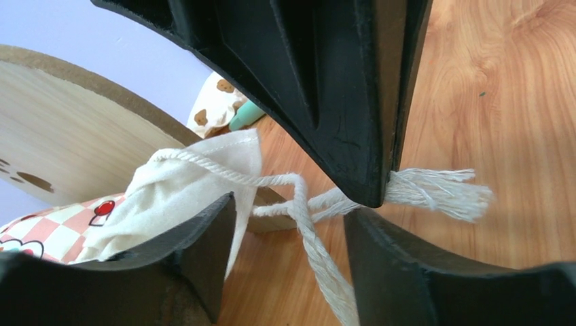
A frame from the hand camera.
**Question:** How far away does point column 558, row 94 sit from the point where this was shot? Roughly is fine.
**Answer:** 7 inches

**Question:** Who's closer to the camera, point column 517, row 202 or point column 135, row 195?
**Answer:** Point column 517, row 202

**Question:** point column 344, row 157 further than 6.1 inches from cam
Write 1 for yes and 0 for no.
**Answer:** 0

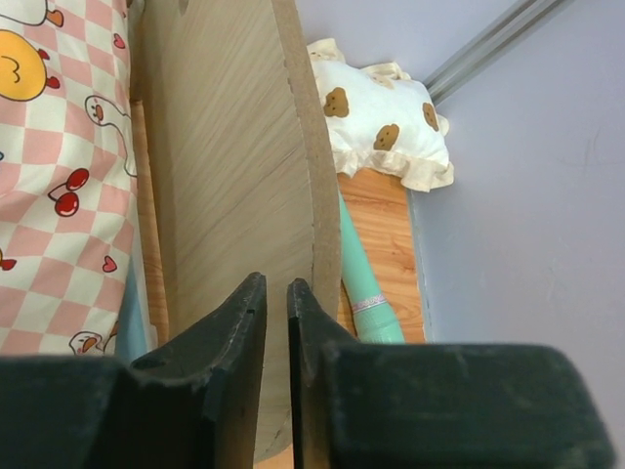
**Question:** How far away does point column 356, row 114 sit from the point where this was shot? Roughly is fine.
**Answer:** 19 inches

**Question:** Who's closer to the camera, point column 183, row 103 or point column 483, row 222?
**Answer:** Point column 183, row 103

**Question:** point column 180, row 90 further than 8 inches from cam
Write 1 for yes and 0 for no.
**Answer:** 1

